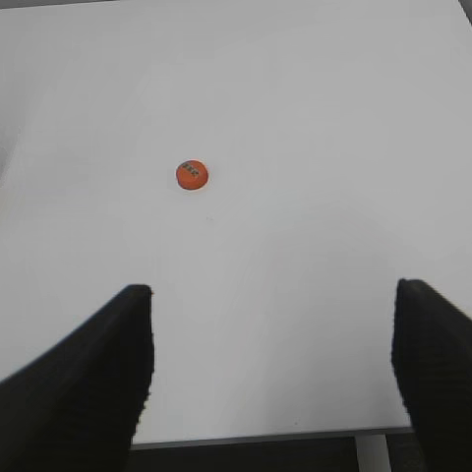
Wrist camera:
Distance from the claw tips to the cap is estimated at 0.357 meters.
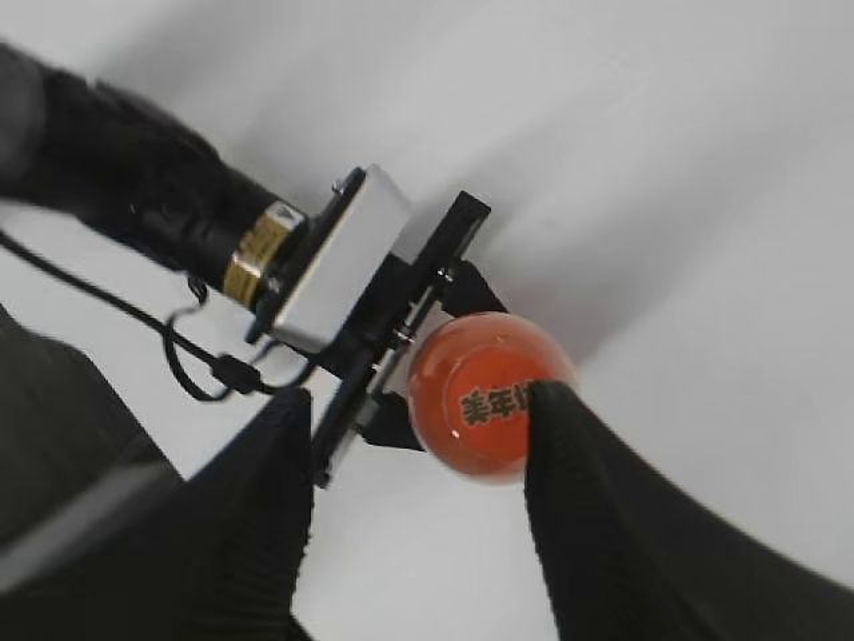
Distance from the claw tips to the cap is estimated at 0.052 meters.
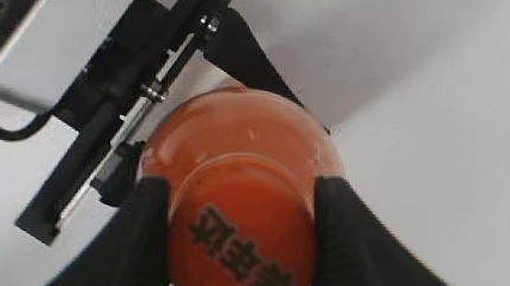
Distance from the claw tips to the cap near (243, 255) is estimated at 0.014 meters.
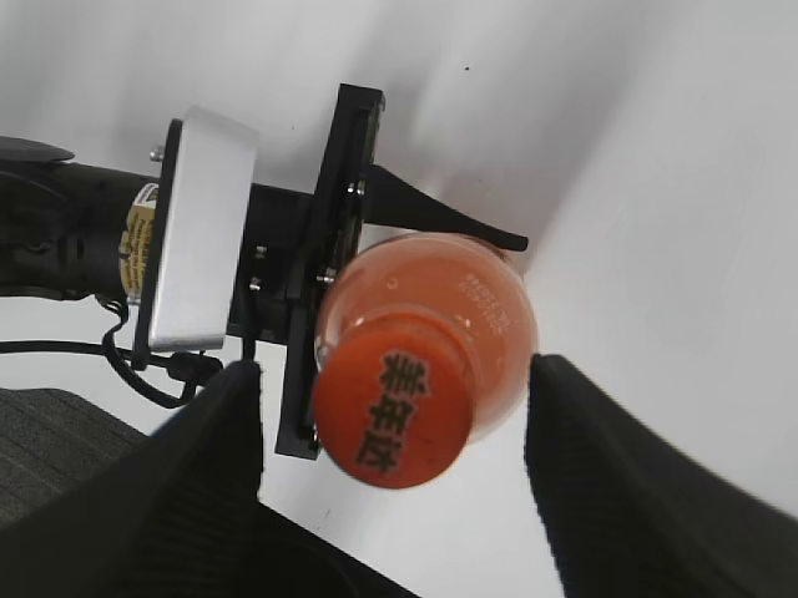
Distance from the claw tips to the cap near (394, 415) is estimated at 0.013 meters.
